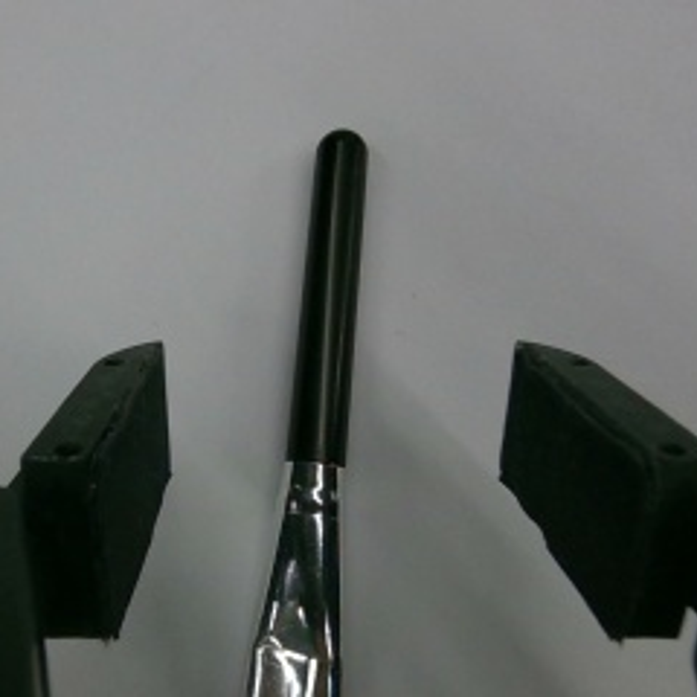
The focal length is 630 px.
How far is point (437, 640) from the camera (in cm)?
12.2
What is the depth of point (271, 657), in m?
0.116
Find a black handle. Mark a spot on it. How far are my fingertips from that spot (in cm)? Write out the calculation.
Where the fingertips would meet: pixel (333, 384), depth ≈ 11.2 cm
Black handle: pixel (332, 248), depth ≈ 13.3 cm
Ahead = object depth − fingertip depth = 13.3 − 11.2 = 2.1 cm
Right of the fingertips ≈ 0.1 cm
Down from the fingertips ≈ -2.7 cm
Total distance = √(ahead² + right² + down²) = √(2.1² + 0.1² + (-2.7)²) = 3.4 cm
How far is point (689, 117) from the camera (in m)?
0.157
